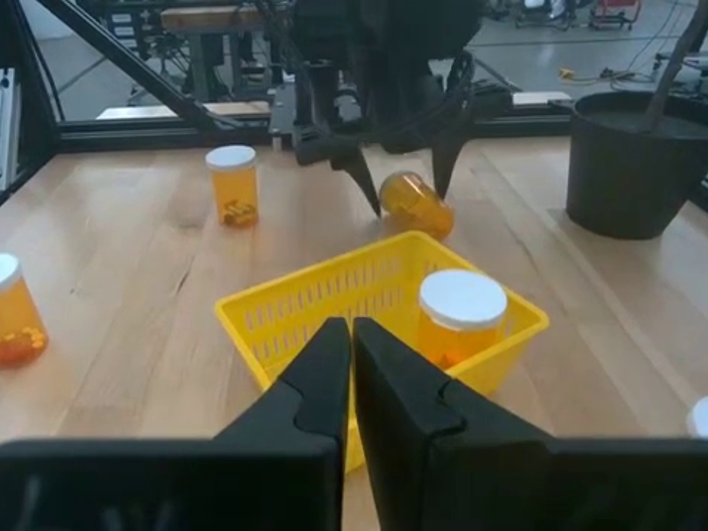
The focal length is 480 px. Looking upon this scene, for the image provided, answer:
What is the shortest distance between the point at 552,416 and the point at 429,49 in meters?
0.236

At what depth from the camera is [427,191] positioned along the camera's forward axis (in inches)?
16.97

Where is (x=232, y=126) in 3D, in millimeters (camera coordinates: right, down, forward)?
(-160, -182, 612)

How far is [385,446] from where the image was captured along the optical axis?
8.0 centimetres

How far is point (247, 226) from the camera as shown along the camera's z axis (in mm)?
456

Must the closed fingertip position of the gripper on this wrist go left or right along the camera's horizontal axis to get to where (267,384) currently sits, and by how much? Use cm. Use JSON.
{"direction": "left", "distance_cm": 4.3}

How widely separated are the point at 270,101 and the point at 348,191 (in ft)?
1.021

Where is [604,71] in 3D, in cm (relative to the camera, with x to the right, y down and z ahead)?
(182.5, -142.6, 368.3)

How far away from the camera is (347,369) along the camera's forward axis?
0.260ft

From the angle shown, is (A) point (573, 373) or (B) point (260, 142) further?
(B) point (260, 142)

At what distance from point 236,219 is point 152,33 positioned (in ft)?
5.582

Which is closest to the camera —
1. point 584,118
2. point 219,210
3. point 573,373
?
point 573,373

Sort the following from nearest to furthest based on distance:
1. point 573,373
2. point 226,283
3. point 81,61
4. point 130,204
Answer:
point 573,373 < point 226,283 < point 130,204 < point 81,61

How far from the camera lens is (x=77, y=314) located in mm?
346

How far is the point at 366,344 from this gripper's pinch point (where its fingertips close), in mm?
20

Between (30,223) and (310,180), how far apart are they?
29.8 cm

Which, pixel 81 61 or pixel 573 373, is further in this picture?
pixel 81 61

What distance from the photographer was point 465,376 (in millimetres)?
242

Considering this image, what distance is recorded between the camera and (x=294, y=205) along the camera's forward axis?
49.1cm

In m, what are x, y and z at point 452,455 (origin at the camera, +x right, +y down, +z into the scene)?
(0.011, 0.021, 0.055)

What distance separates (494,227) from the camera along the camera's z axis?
18.13 inches

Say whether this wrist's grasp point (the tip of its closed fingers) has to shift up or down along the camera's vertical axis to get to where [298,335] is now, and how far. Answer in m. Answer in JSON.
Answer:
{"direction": "down", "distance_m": 0.027}

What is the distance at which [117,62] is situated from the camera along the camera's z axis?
542mm

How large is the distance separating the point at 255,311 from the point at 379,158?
0.360 m

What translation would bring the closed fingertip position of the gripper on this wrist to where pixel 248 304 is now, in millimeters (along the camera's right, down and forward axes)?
(-63, 5, 172)

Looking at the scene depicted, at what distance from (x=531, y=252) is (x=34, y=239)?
0.459 m
